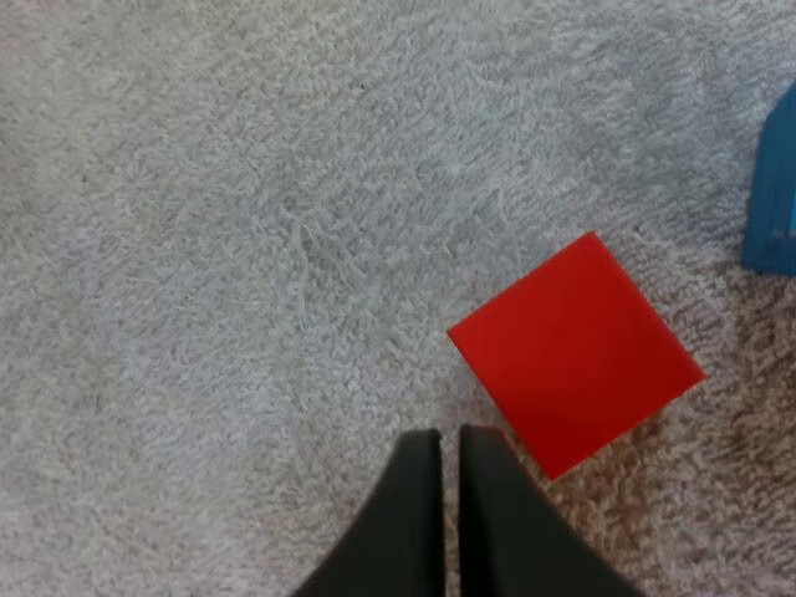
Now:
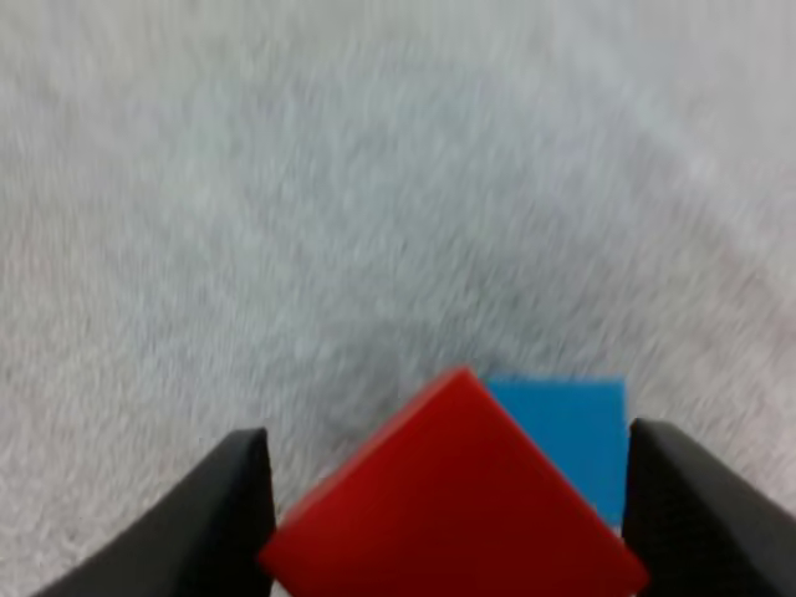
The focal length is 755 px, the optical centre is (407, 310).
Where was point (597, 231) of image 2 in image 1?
out of view
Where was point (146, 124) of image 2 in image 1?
out of view
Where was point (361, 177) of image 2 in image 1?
out of view
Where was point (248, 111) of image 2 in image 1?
out of view
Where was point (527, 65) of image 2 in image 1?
out of view
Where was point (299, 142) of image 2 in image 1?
out of view
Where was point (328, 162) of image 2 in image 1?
out of view
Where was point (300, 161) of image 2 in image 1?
out of view
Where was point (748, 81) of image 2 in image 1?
out of view
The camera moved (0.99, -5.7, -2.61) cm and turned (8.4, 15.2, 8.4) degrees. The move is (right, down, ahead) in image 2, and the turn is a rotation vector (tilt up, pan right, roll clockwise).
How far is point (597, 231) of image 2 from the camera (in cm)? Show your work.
Same point in image 1: out of view, so can't triangulate
Depth by eye ≈ 27.4 cm
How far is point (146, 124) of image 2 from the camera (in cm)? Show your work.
Same point in image 1: out of view, so can't triangulate
Depth by eye ≈ 27.2 cm
